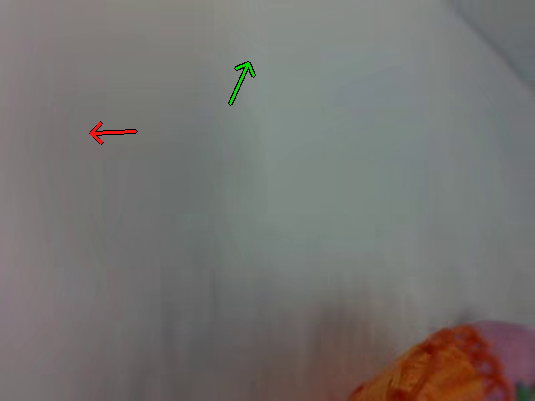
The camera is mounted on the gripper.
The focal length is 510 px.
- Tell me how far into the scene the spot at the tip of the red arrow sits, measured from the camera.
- Approximately 24.2 centimetres
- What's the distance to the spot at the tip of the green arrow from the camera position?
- Approximately 28.8 centimetres
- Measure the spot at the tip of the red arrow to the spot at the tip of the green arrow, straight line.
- Approximately 9.8 centimetres
